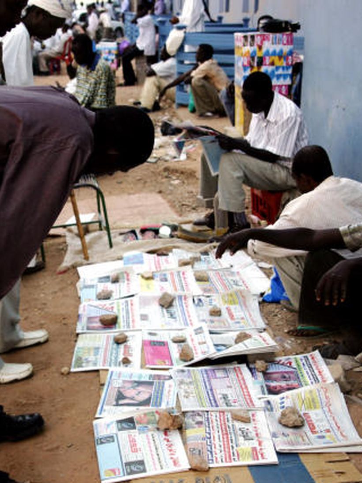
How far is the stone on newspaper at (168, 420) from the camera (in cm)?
230.9
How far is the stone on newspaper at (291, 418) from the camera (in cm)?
232.2
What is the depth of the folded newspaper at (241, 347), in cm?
274.0
